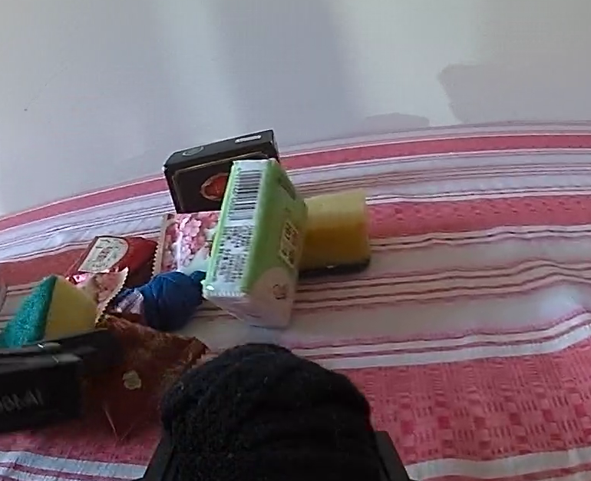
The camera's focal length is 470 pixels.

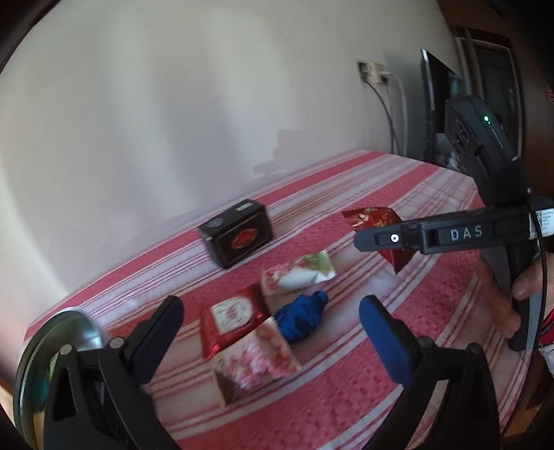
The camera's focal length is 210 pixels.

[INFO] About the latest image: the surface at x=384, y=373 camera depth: 5 inches
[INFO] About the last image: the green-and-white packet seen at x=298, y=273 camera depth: 9 inches
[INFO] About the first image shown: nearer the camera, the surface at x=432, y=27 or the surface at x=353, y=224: the surface at x=353, y=224
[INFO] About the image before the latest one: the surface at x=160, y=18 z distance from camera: 20 inches
